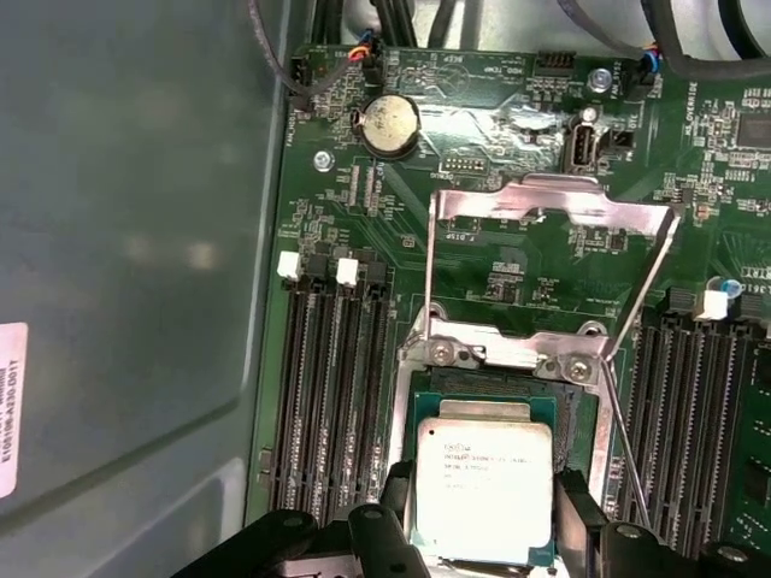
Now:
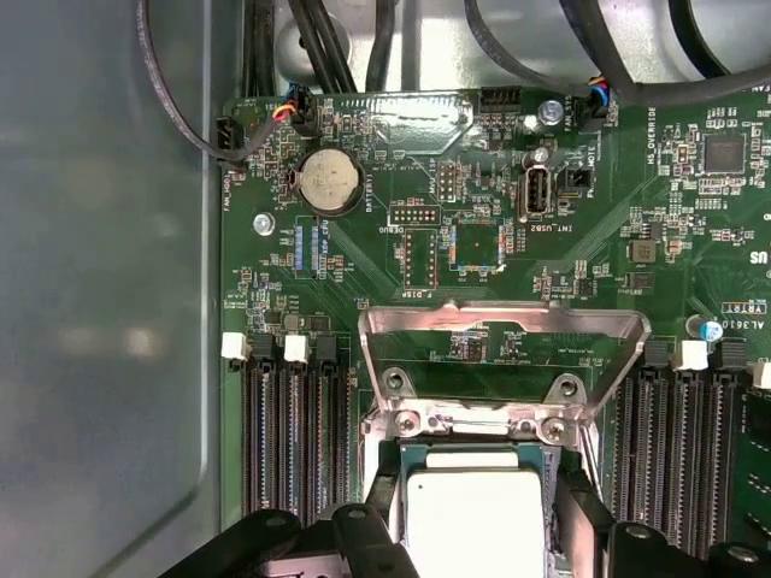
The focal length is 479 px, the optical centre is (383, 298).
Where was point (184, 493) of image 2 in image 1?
[228, 398]
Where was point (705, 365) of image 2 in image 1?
[724, 315]
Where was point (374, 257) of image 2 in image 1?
[423, 199]
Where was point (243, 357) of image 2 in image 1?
[296, 276]
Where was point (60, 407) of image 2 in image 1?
[152, 277]
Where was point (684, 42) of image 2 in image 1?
[728, 27]
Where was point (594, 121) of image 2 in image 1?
[640, 88]
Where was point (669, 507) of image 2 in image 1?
[677, 452]
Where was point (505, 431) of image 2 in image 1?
[534, 365]
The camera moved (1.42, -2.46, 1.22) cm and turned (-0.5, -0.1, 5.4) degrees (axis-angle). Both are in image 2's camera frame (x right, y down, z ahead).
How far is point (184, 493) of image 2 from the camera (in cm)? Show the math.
In image 1: (228, 398)
Lens distortion: small
Without the rotation = (228, 398) rotated by (0.5, 0.1, -5.4) degrees = (239, 408)
Disparity in y = 408 - 493 = -85 px
Pixels from centre = 408 - 298 = 110 px
Depth = (focal length × move down - pixels from centre × move ahead) / disparity = (479 × (-2.46) - 110 × 1.22) / (-85) = (-1178.34 - 134.2) / (-85) = -1312.54 / (-85) = 15.4 cm
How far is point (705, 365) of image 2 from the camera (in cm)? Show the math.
In image 1: (724, 315)
Lens distortion: small
Without the rotation = (724, 315) rotated by (0.5, 0.1, -5.4) degrees = (725, 279)
Disparity in y = 279 - 365 = -86 px
Pixels from centre = 279 - 298 = -19 px
Depth = (focal length × move down - pixels from centre × move ahead) / disparity = (479 × (-2.46) - (-19) × 1.22) / (-86) = (-1178.34 - (-23.18)) / (-86) = -1155.16 / (-86) = 13.4 cm
